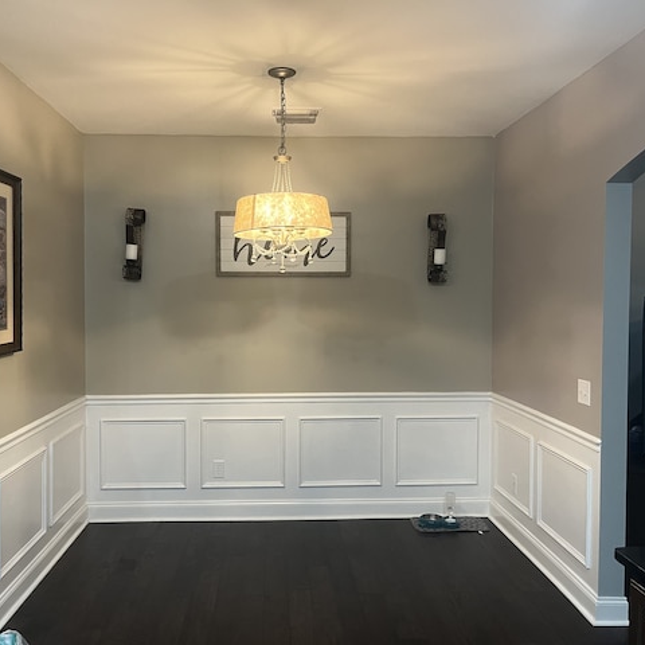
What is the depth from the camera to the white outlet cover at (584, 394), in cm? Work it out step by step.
Edge pixels: (584, 379), (584, 405)
Real size across the line of sight ≈ 12.9 cm
Apparent size = 405 − 379 = 26 px
Focal length ≈ 580 px
Distance = focal length × real size ÷ apparent size = 580 × 12.9 ÷ 26 = 287.8 cm
